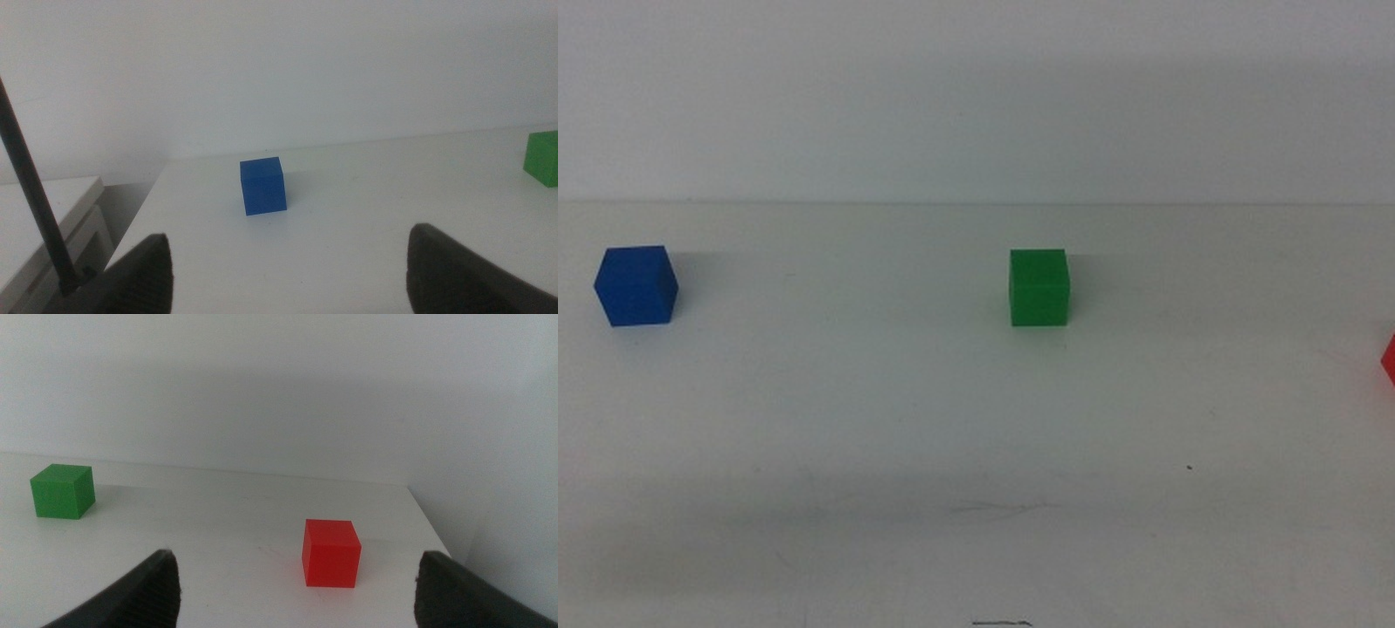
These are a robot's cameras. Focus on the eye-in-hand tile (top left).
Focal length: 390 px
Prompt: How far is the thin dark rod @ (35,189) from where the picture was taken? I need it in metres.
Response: Approximately 0.427 m.

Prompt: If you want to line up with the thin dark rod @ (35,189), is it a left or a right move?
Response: Left, as far as I can tell.

